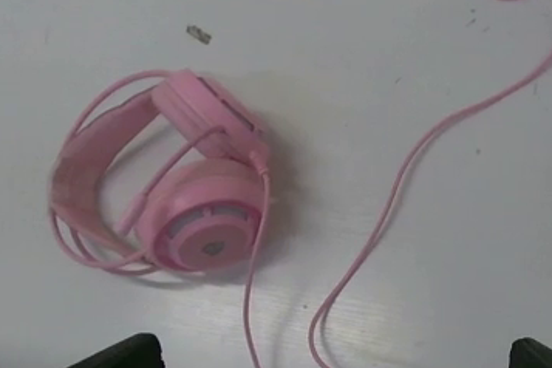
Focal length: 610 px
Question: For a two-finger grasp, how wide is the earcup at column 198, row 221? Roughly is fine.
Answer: About 9 centimeters.

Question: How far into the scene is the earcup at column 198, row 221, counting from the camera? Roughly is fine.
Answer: About 44 centimeters.

